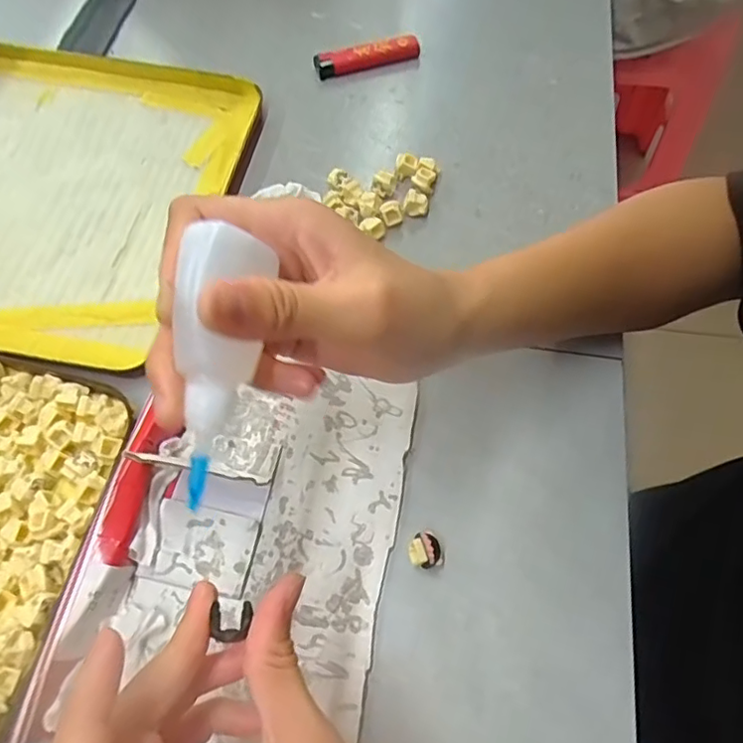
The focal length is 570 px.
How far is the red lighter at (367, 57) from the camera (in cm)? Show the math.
Edges: (314, 68), (419, 44)
Actual size ≈ 8.1 cm
Apparent size = √((419 - 314)² + (68 - 44)²) = 108 px
Depth = focal length · actual size / apparent size = 570 · 8.1 / 108 = 42.8 cm
